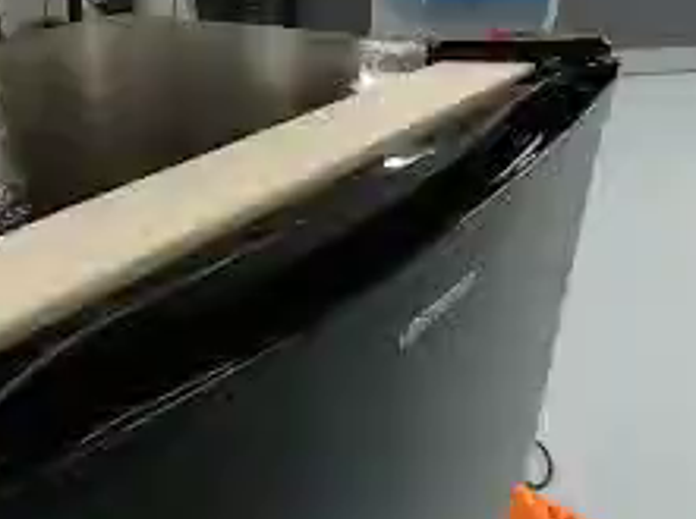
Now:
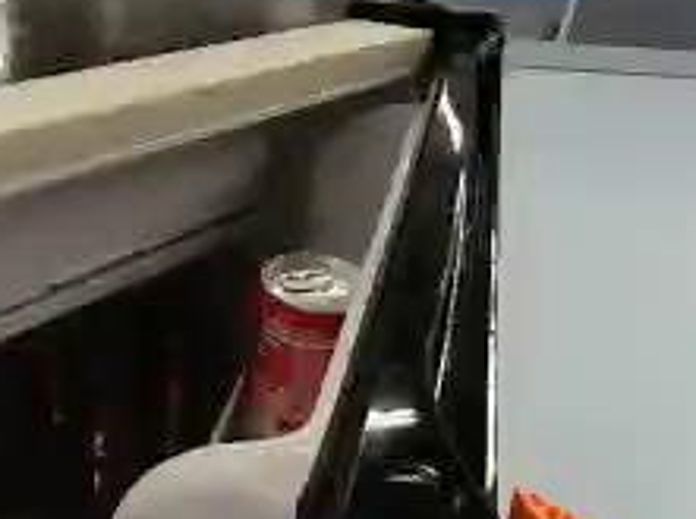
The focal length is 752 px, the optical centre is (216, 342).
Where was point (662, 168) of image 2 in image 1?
[673, 165]
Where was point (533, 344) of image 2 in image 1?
[586, 364]
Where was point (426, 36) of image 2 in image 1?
[526, 71]
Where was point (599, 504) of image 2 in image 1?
out of view
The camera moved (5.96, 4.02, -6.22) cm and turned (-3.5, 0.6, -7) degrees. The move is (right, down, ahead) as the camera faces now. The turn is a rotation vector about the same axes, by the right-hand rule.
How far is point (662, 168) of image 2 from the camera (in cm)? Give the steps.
Same point in image 1: (673, 165)
Lens distortion: small
With the camera's turn undone = (673, 165) rotated by (3.5, -0.6, 7) degrees = (690, 175)
Shift in x = 690 - 662 = 28 px
Pixels from centre = 690 - 216 = 474 px
Depth = (focal length * move right - pixels from centre * move ahead) / shift = (752 * 5.96 - 474 * (-6.22)) / 28 = (4481.92 - (-2948.28)) / 28 = 7430.2 / 28 = 265.4 cm
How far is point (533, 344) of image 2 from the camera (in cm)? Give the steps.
Same point in image 1: (586, 364)
Lens distortion: small
With the camera's turn undone = (586, 364) rotated by (3.5, -0.6, 7) degrees = (573, 362)
Shift in x = 573 - 533 = 40 px
Pixels from centre = 573 - 216 = 357 px
Depth = (focal length * move right - pixels from centre * move ahead) / shift = (752 * 5.96 - 357 * (-6.22)) / 40 = (4481.92 - (-2220.54)) / 40 = 6702.46 / 40 = 167.6 cm
